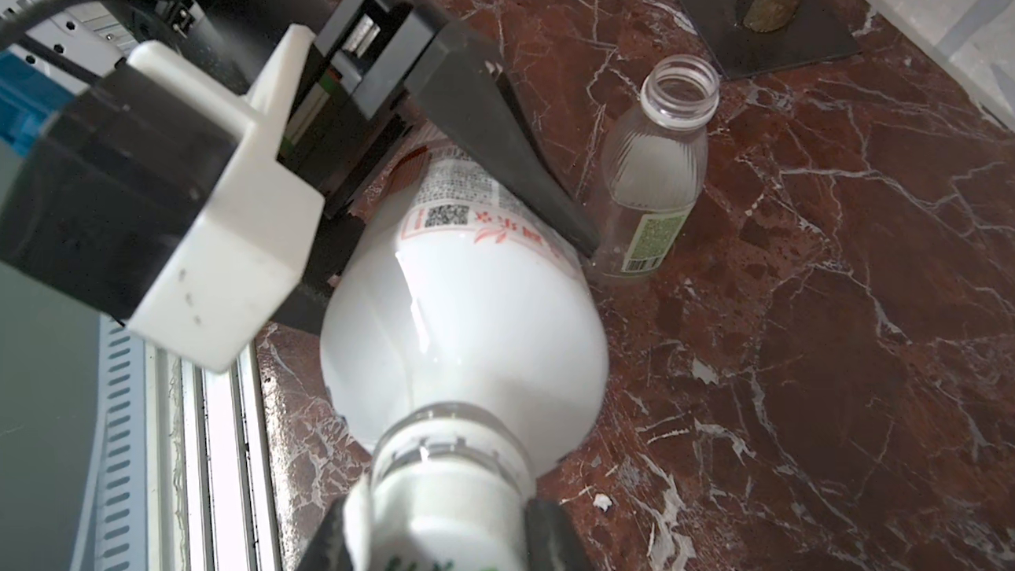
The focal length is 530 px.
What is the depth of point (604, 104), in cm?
54.5
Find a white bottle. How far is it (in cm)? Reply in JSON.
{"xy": [465, 357], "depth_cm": 11.4}
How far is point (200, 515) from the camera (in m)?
0.390
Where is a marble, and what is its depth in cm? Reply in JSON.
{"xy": [884, 481], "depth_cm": 36.2}
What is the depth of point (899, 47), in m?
0.543
